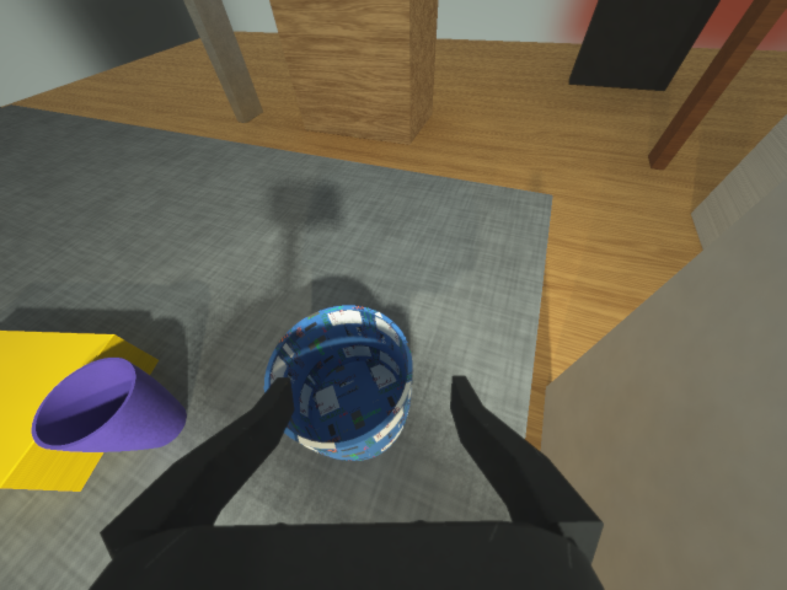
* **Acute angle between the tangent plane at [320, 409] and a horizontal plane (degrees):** 0
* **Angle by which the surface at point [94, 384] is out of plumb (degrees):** 6
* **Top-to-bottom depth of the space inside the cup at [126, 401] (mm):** 72
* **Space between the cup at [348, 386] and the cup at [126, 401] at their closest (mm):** 95
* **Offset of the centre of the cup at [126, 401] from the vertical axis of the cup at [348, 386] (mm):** 170
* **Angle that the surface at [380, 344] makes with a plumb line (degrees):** 2
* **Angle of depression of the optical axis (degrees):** 53
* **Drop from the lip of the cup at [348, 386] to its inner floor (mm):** 83
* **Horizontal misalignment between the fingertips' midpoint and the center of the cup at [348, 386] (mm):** 32
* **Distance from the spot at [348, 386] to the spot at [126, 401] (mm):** 151
